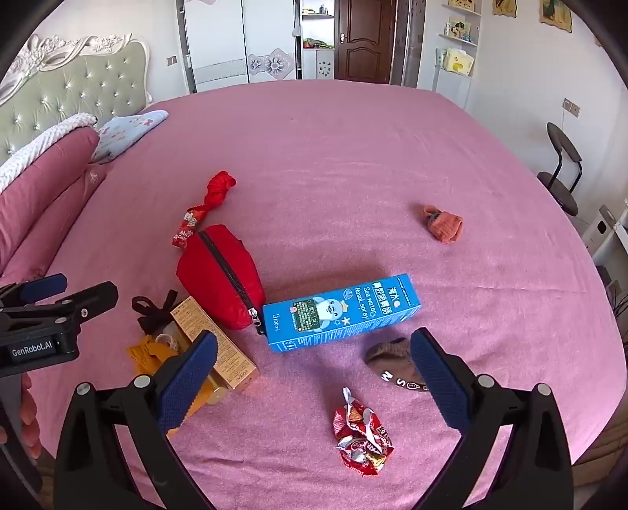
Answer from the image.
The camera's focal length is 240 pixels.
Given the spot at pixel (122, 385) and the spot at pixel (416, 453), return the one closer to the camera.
spot at pixel (416, 453)
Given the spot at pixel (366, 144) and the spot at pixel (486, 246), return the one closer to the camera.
spot at pixel (486, 246)
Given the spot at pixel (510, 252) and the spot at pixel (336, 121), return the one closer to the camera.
spot at pixel (510, 252)
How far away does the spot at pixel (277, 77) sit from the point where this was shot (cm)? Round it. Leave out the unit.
191
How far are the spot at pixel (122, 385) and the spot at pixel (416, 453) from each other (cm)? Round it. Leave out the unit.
39
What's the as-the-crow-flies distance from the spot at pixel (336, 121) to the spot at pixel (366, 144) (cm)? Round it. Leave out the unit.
19
